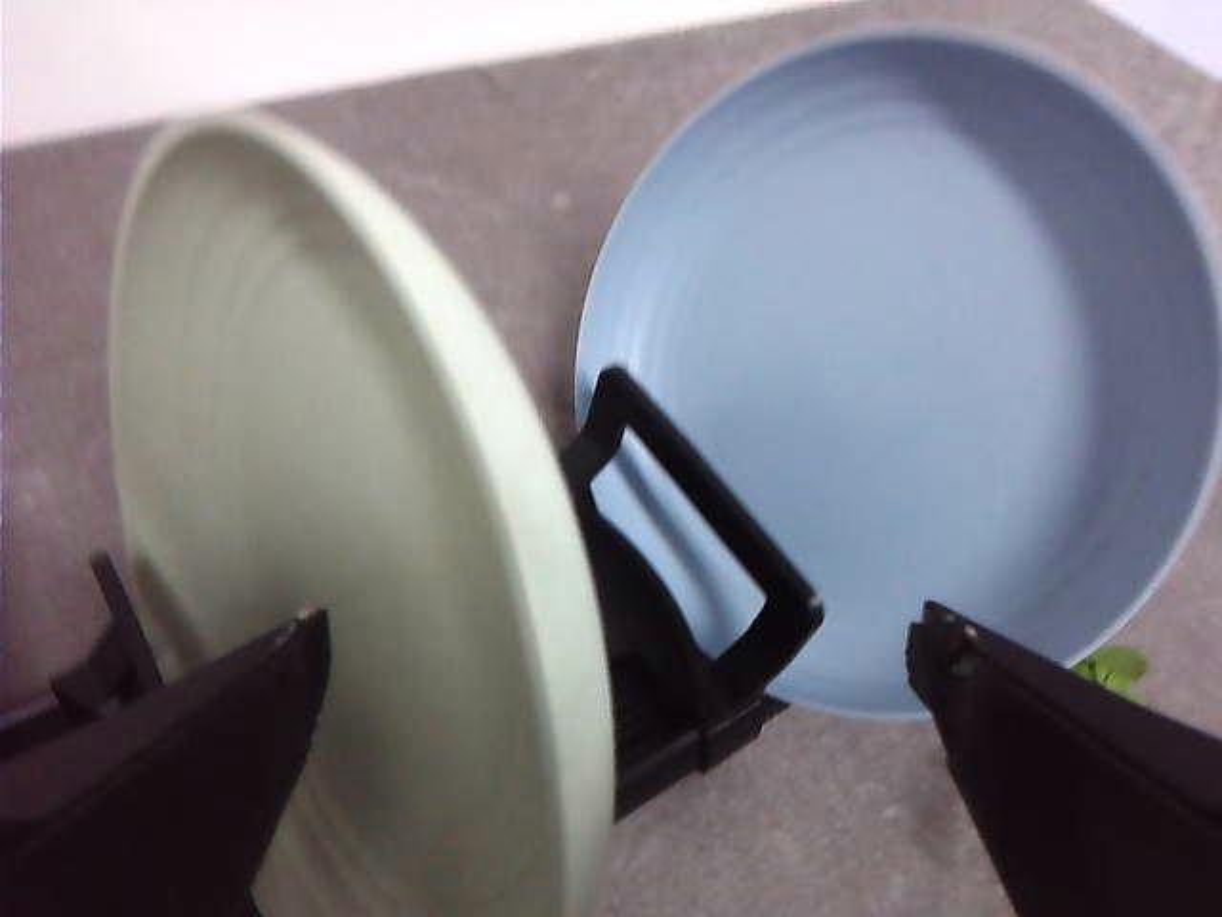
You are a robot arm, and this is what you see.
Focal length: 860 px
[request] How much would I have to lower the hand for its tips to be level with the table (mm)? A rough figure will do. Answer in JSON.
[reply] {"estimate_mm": 172}
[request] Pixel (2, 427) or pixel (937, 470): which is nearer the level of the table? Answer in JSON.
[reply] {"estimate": "pixel (2, 427)"}
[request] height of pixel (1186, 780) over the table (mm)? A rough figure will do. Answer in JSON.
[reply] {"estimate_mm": 231}
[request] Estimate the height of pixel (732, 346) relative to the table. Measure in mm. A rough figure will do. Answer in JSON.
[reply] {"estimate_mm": 81}
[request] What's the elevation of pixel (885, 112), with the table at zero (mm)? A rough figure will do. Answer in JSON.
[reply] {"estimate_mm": 159}
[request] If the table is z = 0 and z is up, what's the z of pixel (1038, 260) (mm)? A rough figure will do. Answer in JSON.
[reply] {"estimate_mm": 152}
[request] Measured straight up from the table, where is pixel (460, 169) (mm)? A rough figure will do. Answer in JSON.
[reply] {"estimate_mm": 0}
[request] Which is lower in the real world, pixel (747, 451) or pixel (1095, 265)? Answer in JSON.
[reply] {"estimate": "pixel (747, 451)"}
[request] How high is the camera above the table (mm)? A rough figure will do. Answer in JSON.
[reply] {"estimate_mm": 292}
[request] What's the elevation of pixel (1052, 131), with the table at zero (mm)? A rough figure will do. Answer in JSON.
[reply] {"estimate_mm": 180}
